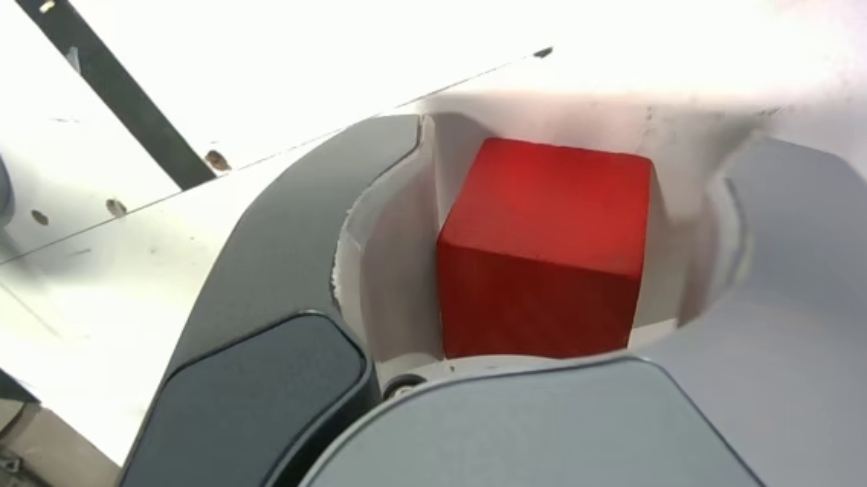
Imagine wiping the image blank with a sideways stroke beginning at the right border. Does the black strip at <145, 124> vanish ahead of the centre point?
No.
Trimming the image upward from its lower edge, which of the red cube at <542, 238> or the black strip is the first to be trimmed off?
The red cube.
To push the black strip away from the red cube at <542, 238>, should I put my hand on the left or right side of the black strip, as seen from the camera?
Right.
If the items were listed from top to bottom as they appear in the image, would the red cube at <542, 238> come after the black strip?
Yes.
